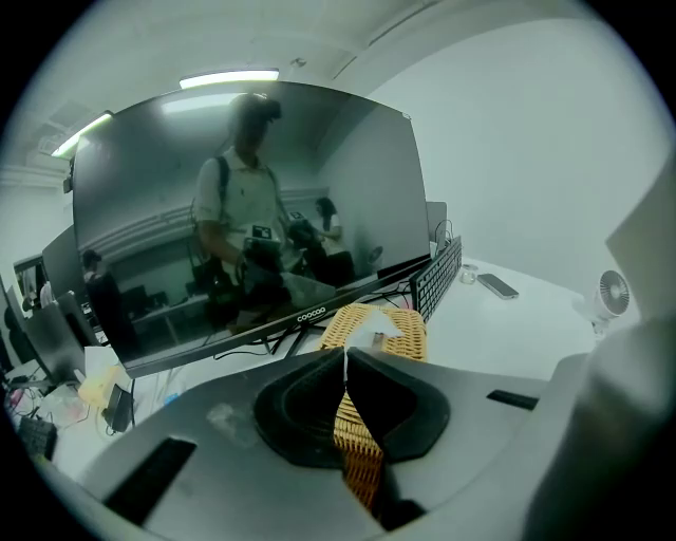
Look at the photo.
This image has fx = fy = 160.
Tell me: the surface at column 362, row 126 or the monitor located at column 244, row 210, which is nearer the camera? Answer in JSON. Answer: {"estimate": "monitor located at column 244, row 210"}
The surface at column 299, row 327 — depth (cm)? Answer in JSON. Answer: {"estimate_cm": 35.6}
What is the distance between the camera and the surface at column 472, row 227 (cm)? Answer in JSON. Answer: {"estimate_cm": 57.4}
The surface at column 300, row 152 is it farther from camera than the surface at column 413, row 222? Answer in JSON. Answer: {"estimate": false}
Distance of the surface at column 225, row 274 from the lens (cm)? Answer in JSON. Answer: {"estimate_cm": 15.9}
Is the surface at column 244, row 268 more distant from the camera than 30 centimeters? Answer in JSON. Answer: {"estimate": false}
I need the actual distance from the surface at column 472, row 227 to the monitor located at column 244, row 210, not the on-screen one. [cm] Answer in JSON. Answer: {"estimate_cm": 81.3}
